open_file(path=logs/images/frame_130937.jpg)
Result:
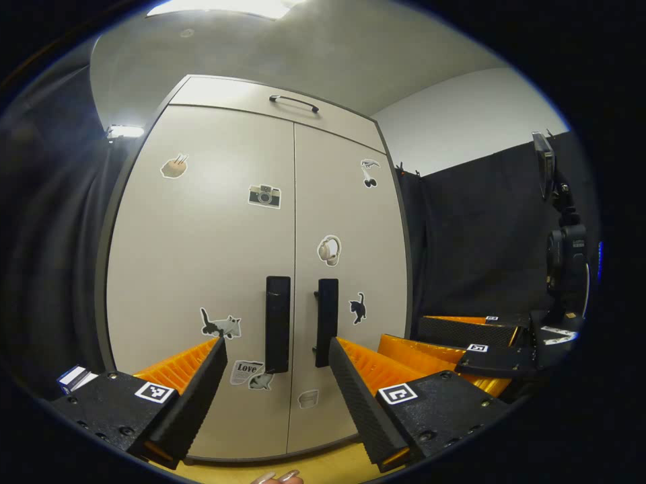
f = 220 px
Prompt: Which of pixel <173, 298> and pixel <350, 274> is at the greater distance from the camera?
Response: Pixel <350, 274>.

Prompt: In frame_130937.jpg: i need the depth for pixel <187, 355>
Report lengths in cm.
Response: Around 9.5 cm.

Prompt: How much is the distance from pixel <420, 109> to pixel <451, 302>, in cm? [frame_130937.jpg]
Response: Around 158.9 cm.

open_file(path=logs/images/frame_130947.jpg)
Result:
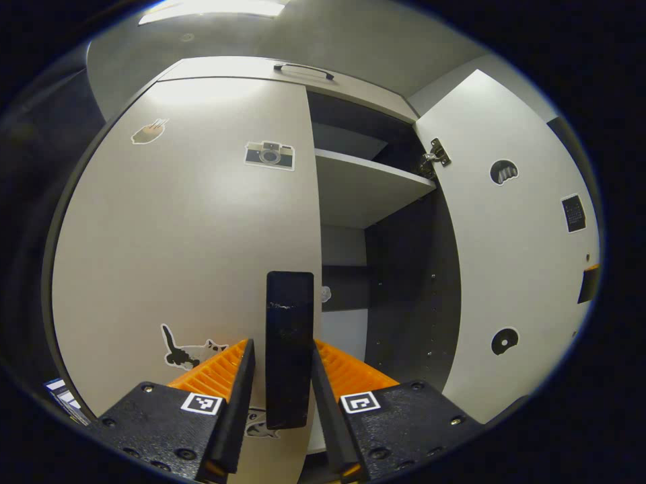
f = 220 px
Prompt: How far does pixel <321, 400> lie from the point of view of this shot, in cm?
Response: Around 7.5 cm.

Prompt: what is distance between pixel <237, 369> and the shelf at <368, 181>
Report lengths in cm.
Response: Around 32.3 cm.

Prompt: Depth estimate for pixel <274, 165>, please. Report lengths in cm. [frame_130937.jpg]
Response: Around 31.6 cm.

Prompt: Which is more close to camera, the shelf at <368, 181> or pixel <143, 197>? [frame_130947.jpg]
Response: Pixel <143, 197>.

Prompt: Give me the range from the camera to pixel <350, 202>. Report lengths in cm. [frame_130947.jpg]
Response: Around 40.6 cm.

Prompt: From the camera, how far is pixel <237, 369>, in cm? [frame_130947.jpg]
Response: Around 9.1 cm.

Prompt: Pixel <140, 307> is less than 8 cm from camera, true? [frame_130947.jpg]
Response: No.

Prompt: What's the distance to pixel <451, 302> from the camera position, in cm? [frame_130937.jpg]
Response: Around 94.8 cm.

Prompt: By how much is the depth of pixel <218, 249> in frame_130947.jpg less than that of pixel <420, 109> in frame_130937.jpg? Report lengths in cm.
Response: 116.0 cm.

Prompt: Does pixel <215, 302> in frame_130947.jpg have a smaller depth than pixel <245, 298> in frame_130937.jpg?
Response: Yes.

